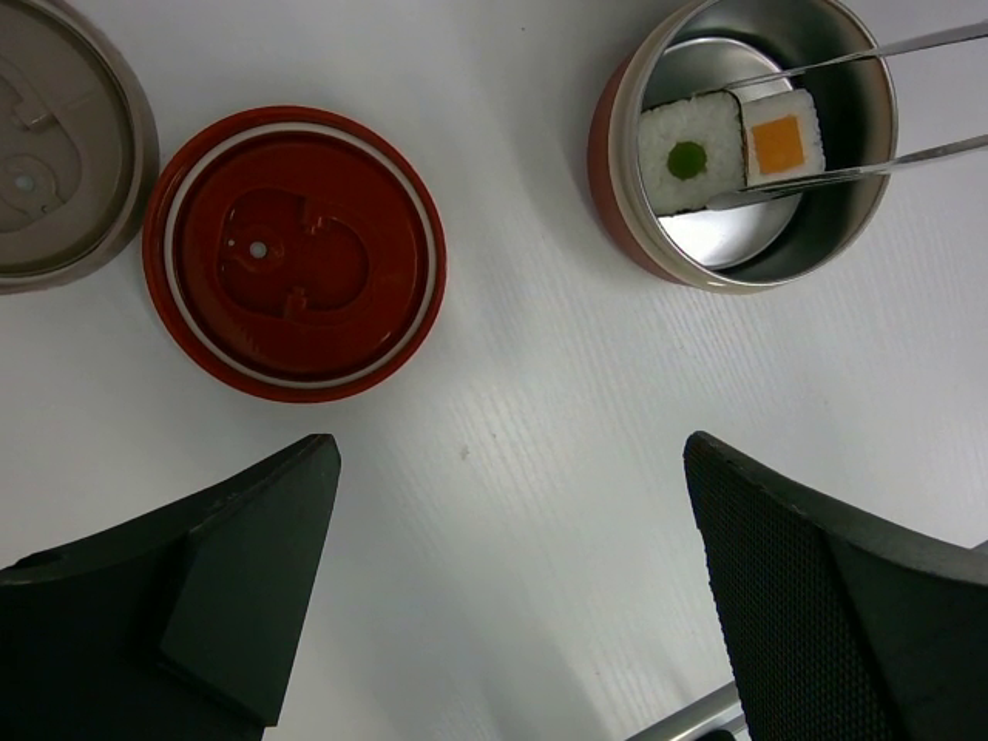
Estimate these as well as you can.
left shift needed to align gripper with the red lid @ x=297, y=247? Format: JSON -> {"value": true}
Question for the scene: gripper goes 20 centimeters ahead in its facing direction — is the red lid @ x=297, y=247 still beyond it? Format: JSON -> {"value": false}
